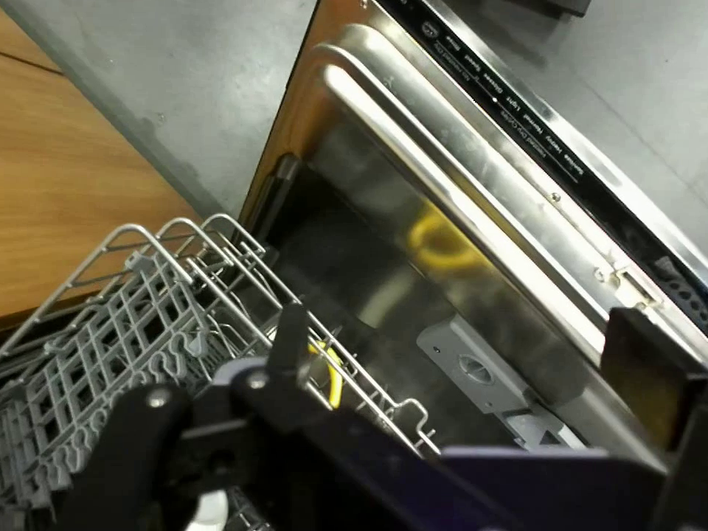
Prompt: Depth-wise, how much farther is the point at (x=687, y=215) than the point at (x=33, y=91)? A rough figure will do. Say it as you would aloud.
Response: Sixteen centimetres

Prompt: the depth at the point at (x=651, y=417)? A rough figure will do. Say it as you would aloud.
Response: Thirteen centimetres

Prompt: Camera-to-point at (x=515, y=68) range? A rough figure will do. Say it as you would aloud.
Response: One hundred three centimetres

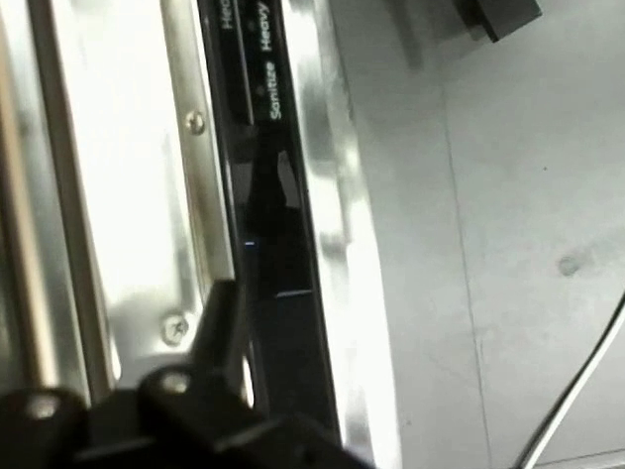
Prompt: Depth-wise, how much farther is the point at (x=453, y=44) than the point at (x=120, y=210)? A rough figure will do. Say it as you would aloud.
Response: Seventy-four centimetres

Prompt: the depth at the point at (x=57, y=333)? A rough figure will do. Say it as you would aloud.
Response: Twenty-one centimetres

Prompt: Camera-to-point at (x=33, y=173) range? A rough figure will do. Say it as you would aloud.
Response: Twenty centimetres

